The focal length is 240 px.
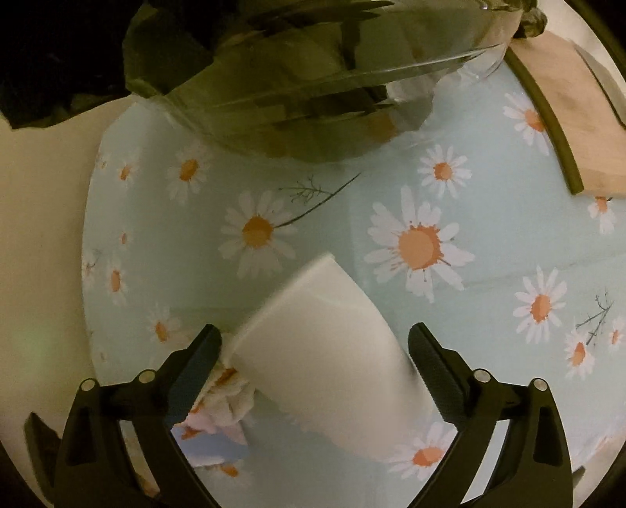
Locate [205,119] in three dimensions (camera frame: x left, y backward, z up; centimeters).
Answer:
(4.1, -7.5, 5.5)

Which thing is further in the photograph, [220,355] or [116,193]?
[116,193]

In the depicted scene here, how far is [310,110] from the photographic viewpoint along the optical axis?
73mm

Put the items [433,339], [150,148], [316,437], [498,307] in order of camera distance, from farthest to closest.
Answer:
[150,148] → [316,437] → [498,307] → [433,339]

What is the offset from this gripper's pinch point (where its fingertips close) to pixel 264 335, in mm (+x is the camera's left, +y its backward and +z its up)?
(20, 37, 6)

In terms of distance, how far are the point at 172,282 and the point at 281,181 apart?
12.4 cm

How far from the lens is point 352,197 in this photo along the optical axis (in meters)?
0.144

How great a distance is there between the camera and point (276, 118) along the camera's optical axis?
0.077 m

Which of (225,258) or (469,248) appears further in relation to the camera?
(225,258)

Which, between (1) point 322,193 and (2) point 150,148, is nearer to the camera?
(1) point 322,193

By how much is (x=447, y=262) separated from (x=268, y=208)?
0.393 feet

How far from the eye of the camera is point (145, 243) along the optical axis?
0.194 m

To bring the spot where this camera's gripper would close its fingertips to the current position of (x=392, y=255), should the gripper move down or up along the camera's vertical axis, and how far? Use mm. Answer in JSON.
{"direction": "up", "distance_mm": 39}

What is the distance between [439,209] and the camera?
129mm

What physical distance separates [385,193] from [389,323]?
78 millimetres

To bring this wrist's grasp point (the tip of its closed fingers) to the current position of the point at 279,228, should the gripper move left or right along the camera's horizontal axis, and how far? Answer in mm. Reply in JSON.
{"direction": "left", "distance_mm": 23}

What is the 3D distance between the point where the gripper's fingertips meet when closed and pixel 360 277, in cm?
3.9

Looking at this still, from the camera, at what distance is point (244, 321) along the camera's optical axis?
159 millimetres

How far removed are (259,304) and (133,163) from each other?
24.0cm

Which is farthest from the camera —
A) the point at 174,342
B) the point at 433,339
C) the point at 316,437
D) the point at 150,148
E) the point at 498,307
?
the point at 150,148

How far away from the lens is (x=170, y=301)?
0.180 m

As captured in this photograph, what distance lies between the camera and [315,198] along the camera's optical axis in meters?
0.150

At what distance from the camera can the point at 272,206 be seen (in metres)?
0.158

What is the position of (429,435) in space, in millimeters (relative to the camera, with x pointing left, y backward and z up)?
(-81, -119, -122)

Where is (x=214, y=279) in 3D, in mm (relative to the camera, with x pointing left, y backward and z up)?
(72, -168, -15)

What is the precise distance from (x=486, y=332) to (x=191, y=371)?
16.0 cm

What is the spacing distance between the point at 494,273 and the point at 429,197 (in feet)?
0.208
